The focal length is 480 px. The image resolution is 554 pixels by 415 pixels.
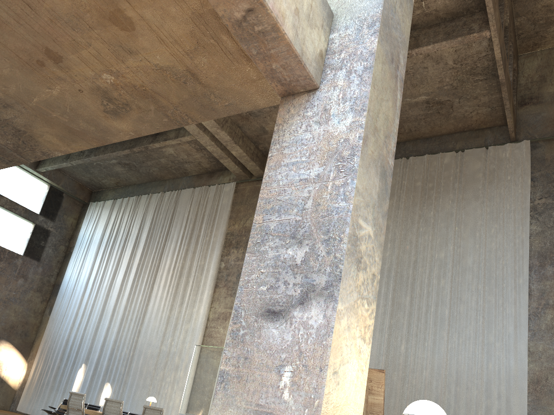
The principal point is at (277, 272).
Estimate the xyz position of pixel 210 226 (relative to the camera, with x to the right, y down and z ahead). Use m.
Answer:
(-2.22, -1.52, 15.80)

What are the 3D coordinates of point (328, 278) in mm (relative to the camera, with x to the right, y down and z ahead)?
(299, 40, 2779)

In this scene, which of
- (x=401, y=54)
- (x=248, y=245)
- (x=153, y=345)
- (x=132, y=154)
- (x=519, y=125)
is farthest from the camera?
(x=132, y=154)

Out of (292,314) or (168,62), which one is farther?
(168,62)

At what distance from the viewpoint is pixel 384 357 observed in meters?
11.1

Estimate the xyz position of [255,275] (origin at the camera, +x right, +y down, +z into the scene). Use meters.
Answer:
(-0.14, 0.02, 3.06)

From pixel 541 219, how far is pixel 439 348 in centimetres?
373

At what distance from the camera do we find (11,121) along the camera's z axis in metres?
5.69

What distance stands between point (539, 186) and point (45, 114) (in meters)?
10.4

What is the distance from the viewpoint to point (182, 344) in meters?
14.4

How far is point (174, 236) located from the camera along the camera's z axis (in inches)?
651

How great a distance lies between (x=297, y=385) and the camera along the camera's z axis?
2614mm

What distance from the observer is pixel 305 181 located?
10.3 ft

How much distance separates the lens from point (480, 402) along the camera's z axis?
976 cm

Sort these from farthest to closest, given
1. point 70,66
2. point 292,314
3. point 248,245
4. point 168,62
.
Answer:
1. point 70,66
2. point 168,62
3. point 248,245
4. point 292,314

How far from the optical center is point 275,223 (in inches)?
124

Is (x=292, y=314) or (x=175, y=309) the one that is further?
(x=175, y=309)

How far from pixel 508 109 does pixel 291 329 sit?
33.8 ft

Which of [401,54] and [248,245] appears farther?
[401,54]

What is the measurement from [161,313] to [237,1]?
1336 centimetres

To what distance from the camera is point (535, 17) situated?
11.5m

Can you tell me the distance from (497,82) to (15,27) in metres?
10.1

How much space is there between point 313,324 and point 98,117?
3902 mm
